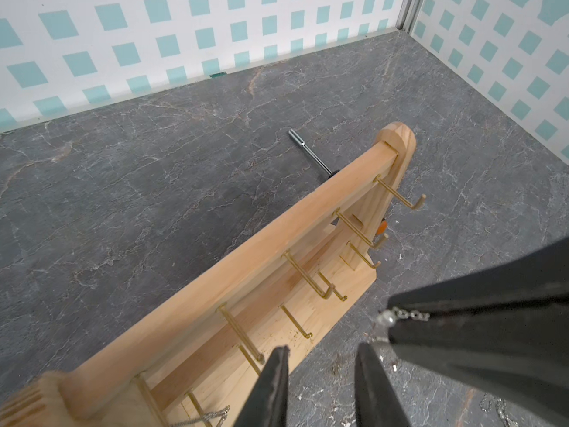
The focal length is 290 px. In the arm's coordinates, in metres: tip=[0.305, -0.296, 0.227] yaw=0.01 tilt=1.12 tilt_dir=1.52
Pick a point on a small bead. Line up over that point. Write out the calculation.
Small bead: at (385, 320)
Spot straight below the gripper: (293, 411)
Gap right in the picture ≈ 0.018 m
Gap up in the picture ≈ 0.010 m
Picture right, in the arm's axes = (cos(yaw), sin(yaw)) = (cos(0.01), sin(0.01)) = (1.000, 0.010)
Picture up, in the arm's axes = (-sin(yaw), cos(yaw)) = (-0.010, 1.000)
Move = gap right · picture right + gap up · picture up = 0.018 · (1.000, 0.010) + 0.010 · (-0.010, 1.000) = (0.018, 0.010) m
Target = tip + move = (0.305, -0.296) + (0.018, 0.010) = (0.323, -0.286) m
Distance to move = √(0.018² + 0.010²) = 0.021 m
Lined up to begin with (within 0.02 m)? 0.021 ≥ 0.02, so no
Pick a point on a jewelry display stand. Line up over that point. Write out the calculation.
Jewelry display stand: at (261, 246)
Spot straight below the gripper: (293, 411)
Gap right in the picture ≈ -0.027 m
Gap up in the picture ≈ 0.057 m
Picture right, in the arm's axes = (cos(yaw), sin(yaw)) = (cos(0.01), sin(0.01)) = (1.000, 0.010)
Picture up, in the arm's axes = (-sin(yaw), cos(yaw)) = (-0.010, 1.000)
Move = gap right · picture right + gap up · picture up = -0.027 · (1.000, 0.010) + 0.057 · (-0.010, 1.000) = (-0.028, 0.057) m
Target = tip + move = (0.305, -0.296) + (-0.028, 0.057) = (0.277, -0.239) m
Distance to move = √((-0.028)² + 0.057²) = 0.064 m
Lined up to begin with (within 0.02 m)? 0.064 ≥ 0.02, so no
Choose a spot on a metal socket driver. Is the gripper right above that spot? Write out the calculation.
Metal socket driver: at (310, 152)
Spot straight below the gripper: (293, 411)
Gap right in the picture ≈ 0.009 m
Gap up in the picture ≈ 0.296 m
Picture right, in the arm's axes = (cos(yaw), sin(yaw)) = (cos(0.01), sin(0.01)) = (1.000, 0.010)
Picture up, in the arm's axes = (-sin(yaw), cos(yaw)) = (-0.010, 1.000)
Move = gap right · picture right + gap up · picture up = 0.009 · (1.000, 0.010) + 0.296 · (-0.010, 1.000) = (0.006, 0.296) m
Target = tip + move = (0.305, -0.296) + (0.006, 0.296) = (0.311, 0.000) m
Distance to move = √(0.006² + 0.296²) = 0.296 m
Lined up (within 0.02 m)? 0.296 ≥ 0.02, so no
